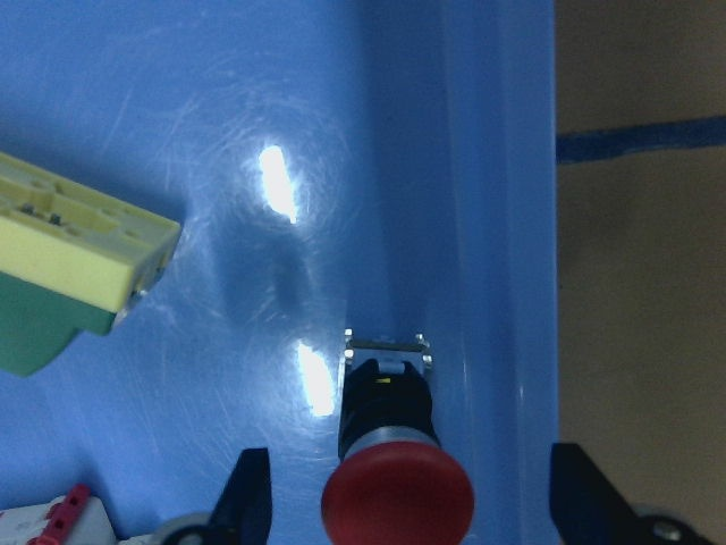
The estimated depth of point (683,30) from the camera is 0.170 m.
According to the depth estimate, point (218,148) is 0.173 m from the camera.
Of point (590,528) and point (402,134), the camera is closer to point (590,528).
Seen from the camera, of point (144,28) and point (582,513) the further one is point (144,28).
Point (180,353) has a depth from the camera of 0.195 m.
